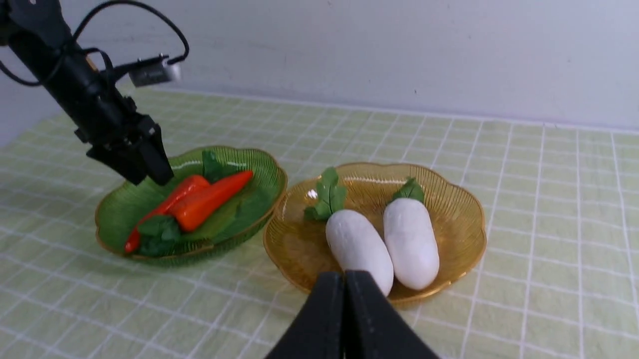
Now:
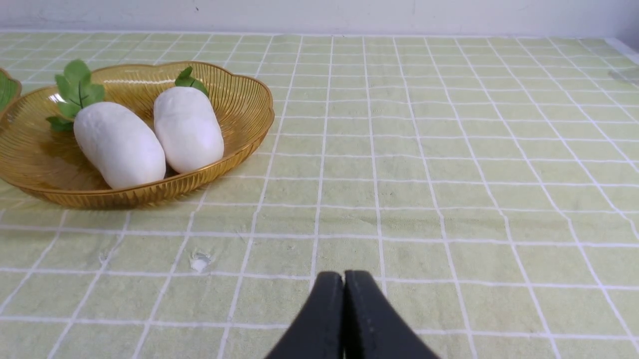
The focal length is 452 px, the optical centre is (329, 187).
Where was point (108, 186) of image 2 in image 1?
hidden
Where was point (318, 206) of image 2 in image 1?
[521, 344]
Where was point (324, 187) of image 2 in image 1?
[528, 322]
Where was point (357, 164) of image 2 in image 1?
[563, 300]
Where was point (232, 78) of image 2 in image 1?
[447, 186]
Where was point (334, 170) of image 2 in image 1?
[539, 303]
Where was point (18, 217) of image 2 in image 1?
[285, 298]
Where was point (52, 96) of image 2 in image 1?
[309, 192]
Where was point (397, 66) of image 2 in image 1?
[614, 174]
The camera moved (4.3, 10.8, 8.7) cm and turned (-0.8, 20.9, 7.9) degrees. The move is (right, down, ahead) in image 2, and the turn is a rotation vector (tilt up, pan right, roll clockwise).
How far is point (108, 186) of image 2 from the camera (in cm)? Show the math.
Match in image 1: hidden, so can't triangulate
Depth by eye ~ 39.5 cm
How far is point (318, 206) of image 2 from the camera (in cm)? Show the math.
Match in image 1: (521, 344)
Lens distortion: small
With the camera's turn undone = (521, 344) rotated by (0.8, -20.9, -7.9) degrees = (363, 309)
Parallax in y = 309 - 206 = 103 px
Pixels from centre = 309 - 187 = 122 px
Depth = (focal length * move down - pixels from centre * move ahead) / parallax = (452 * 10.8 - 122 * 8.7) / 103 = (4881.6 - 1061.4) / 103 = 3820.2 / 103 = 37.1 cm
